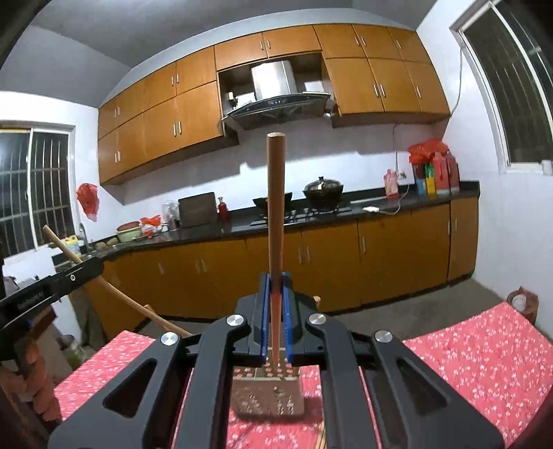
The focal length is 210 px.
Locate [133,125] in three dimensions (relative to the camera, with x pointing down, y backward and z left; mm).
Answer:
(-968, -1589, 1398)

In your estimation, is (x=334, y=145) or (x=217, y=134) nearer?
(x=217, y=134)

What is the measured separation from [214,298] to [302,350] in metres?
1.646

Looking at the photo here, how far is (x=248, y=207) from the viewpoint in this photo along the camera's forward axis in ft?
6.426

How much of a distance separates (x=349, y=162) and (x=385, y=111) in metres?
0.587

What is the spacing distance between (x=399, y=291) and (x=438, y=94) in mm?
1743

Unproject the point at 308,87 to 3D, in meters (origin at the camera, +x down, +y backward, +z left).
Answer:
(-1.295, -1.706, -0.308)

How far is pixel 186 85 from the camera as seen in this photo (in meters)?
1.463

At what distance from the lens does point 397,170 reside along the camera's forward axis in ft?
5.666

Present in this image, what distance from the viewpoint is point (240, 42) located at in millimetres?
1339

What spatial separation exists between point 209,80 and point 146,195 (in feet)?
4.730

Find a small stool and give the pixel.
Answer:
(522, 299)

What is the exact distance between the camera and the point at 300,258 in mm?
1403

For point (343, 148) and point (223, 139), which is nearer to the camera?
point (223, 139)

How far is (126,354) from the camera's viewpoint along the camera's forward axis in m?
0.412

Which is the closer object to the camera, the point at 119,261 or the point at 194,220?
the point at 119,261

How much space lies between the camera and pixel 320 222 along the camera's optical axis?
4.407 ft

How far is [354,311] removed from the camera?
1474mm
